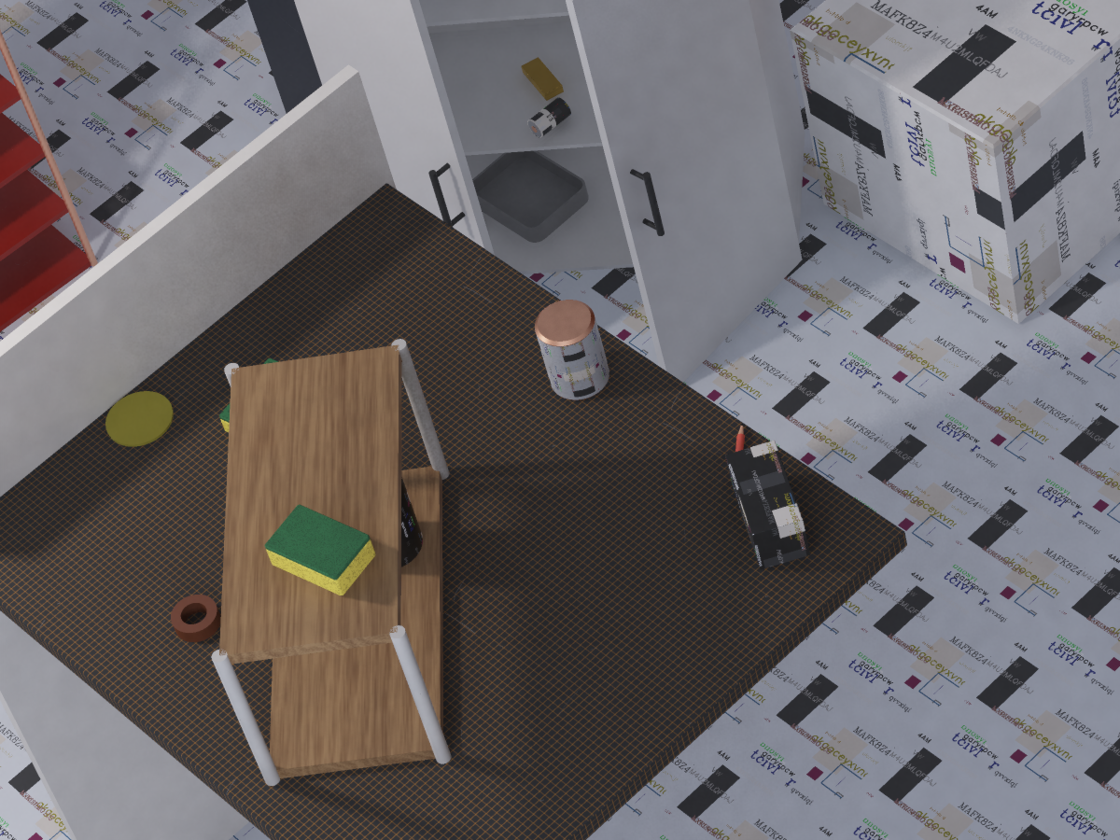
Question: depth from camera for the surface at column 550, row 503
Answer: 14.8 feet

Question: how far apart the sponge at column 320, row 550 and the can at column 572, row 349
Answer: 1.7 feet

Question: is the coaster at column 139, row 418 closer than 7.2 feet to the camera
True or false?
Answer: False

Question: Which is closer: the surface at column 236, row 584, the surface at column 835, row 205?
Answer: The surface at column 236, row 584

Question: For this image, determine the depth of the can at column 572, row 349.
Answer: 14.9 feet

Question: Say whether the sponge at column 320, row 550 is located less than 30 feet from the camera that shot this. True or false?
Answer: True

Question: Camera distance of the surface at column 300, row 797?
Answer: 14.1 feet

Question: Guess how far the surface at column 297, row 648 is from the lens.
Answer: 13.6 feet

